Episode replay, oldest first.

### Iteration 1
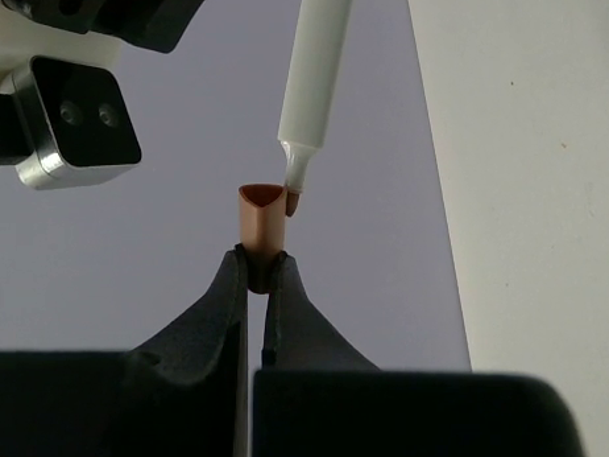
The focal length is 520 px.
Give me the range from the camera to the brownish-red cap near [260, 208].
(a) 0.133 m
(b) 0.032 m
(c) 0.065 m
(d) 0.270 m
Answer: (a) 0.133 m
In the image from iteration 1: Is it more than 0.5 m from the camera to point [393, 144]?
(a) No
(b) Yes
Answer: (b) Yes

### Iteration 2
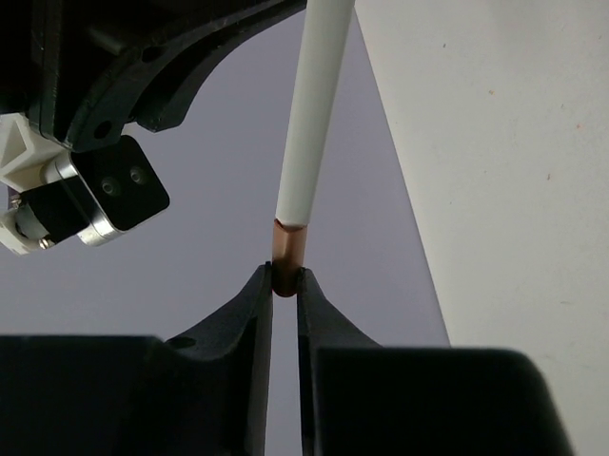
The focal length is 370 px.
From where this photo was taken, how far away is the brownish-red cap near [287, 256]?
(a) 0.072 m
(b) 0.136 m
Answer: (b) 0.136 m
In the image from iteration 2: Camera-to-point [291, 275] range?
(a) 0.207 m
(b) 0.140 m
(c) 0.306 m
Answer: (b) 0.140 m

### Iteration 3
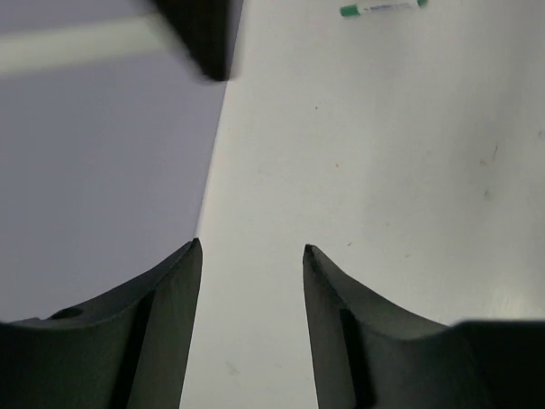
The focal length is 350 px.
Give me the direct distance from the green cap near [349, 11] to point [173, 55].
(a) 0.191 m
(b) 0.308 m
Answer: (b) 0.308 m
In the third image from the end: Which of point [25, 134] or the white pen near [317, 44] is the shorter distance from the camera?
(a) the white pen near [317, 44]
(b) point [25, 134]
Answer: (a) the white pen near [317, 44]
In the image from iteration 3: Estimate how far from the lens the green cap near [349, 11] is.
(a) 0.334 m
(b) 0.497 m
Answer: (b) 0.497 m

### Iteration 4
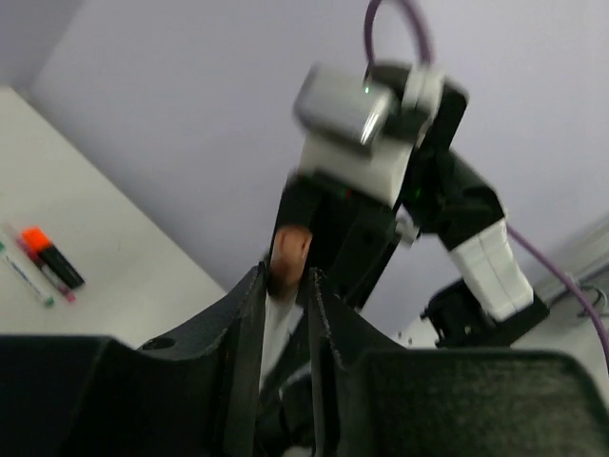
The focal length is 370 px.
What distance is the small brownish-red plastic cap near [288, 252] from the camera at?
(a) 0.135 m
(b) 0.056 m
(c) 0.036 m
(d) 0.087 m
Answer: (a) 0.135 m
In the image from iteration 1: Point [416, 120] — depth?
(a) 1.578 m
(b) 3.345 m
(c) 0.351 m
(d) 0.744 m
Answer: (d) 0.744 m
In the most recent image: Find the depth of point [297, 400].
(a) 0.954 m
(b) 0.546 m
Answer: (b) 0.546 m
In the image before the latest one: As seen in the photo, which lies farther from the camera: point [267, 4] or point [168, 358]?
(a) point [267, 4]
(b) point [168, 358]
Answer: (a) point [267, 4]
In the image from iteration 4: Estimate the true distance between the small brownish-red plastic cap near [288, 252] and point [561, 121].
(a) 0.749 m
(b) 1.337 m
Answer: (a) 0.749 m
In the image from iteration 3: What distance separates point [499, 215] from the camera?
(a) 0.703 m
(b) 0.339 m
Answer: (b) 0.339 m
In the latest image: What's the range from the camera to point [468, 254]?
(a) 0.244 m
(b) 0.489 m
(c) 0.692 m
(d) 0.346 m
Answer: (d) 0.346 m
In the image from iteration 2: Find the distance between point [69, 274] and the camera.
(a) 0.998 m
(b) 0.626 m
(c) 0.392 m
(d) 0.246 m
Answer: (b) 0.626 m
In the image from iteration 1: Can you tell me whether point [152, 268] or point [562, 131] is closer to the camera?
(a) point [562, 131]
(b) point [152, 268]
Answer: (a) point [562, 131]
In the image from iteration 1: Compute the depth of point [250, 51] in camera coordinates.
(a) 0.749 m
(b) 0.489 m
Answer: (a) 0.749 m
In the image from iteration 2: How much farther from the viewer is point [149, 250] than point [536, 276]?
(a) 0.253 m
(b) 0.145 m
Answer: (a) 0.253 m
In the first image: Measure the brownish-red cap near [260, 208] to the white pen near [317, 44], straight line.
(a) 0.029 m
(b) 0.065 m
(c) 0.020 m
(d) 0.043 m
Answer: (d) 0.043 m
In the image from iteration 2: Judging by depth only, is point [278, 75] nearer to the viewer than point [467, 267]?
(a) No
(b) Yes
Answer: (a) No
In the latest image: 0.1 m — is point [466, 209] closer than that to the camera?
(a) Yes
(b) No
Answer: (b) No
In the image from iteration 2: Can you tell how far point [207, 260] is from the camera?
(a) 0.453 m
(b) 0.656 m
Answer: (b) 0.656 m
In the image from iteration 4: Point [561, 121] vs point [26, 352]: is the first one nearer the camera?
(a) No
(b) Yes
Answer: (a) No
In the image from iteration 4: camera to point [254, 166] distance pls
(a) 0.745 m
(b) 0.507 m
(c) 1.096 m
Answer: (a) 0.745 m
